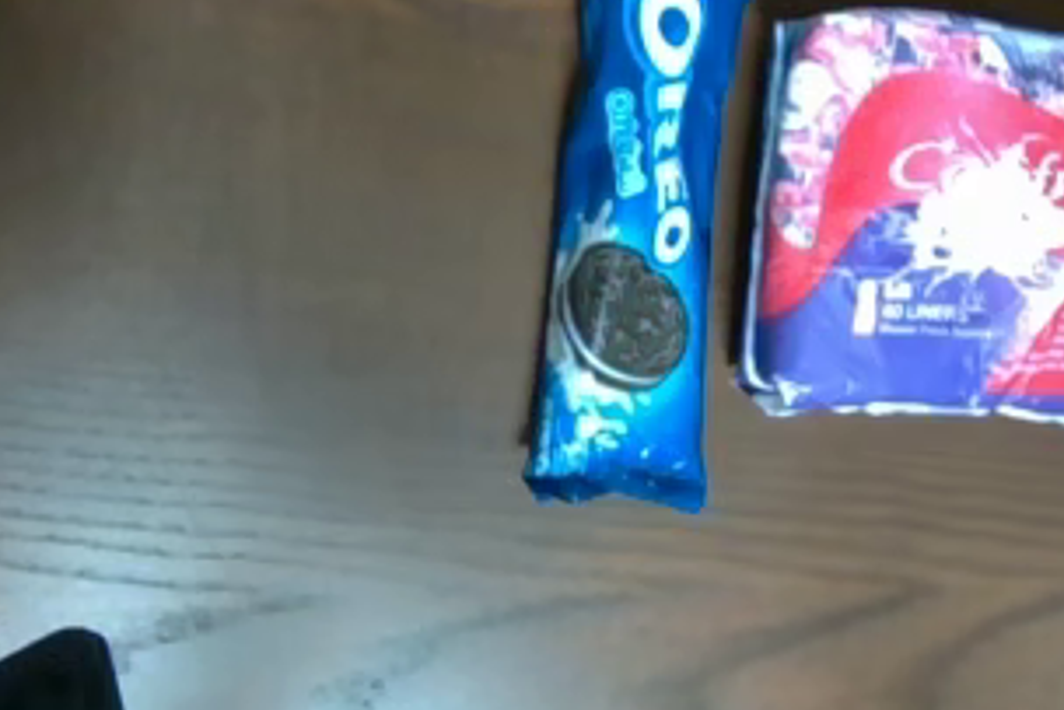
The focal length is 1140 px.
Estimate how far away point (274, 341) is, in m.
0.342
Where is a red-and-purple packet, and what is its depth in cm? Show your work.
Pixel: (960, 124)
Endpoints: (932, 412), (961, 18)
Size in pixels = sqrt((961 - 932)**2 + (412 - 18)**2) = 395 px
Physical size ~ 12.2 cm
Depth = focal length * physical size / size in pixels = 1140 * 12.2 / 395 = 35.2 cm
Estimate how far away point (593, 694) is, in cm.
38.7
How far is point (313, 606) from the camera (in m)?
0.354
